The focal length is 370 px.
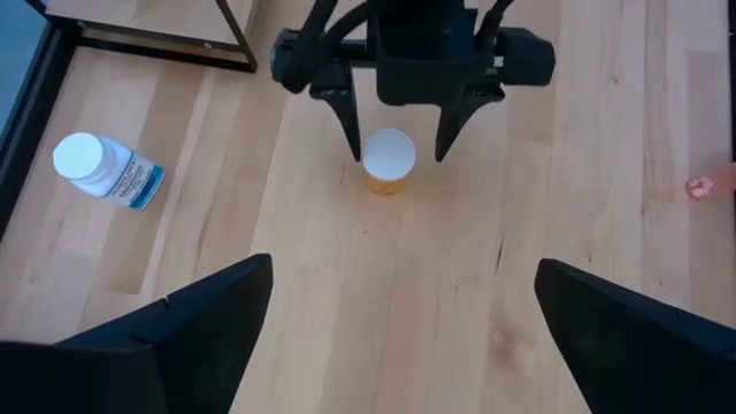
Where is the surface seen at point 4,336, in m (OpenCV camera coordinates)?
(-0.341, 0.117, 0.342)

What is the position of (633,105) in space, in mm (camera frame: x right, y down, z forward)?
(280, -113, 394)

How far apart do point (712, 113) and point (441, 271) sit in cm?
34.1

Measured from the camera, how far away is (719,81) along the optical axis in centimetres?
40.1

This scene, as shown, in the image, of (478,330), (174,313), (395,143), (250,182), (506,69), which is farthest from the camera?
(250,182)

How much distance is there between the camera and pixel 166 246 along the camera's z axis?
361mm

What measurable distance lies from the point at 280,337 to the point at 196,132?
0.23 m

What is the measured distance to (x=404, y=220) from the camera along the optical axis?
1.205ft

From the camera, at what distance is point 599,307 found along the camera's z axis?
0.08 m

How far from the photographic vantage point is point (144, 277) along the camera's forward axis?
1.163 ft

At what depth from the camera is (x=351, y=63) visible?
0.828ft

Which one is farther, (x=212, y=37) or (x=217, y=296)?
(x=212, y=37)

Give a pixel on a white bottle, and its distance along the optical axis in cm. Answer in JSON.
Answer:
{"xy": [109, 170], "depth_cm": 30.6}

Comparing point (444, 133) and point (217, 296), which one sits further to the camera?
point (444, 133)

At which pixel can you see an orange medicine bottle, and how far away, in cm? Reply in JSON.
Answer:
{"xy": [389, 163], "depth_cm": 31.0}

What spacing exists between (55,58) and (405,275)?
1.401 ft

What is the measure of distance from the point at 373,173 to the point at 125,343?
25.8 cm

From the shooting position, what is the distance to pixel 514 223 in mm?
367

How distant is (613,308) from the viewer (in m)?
0.07
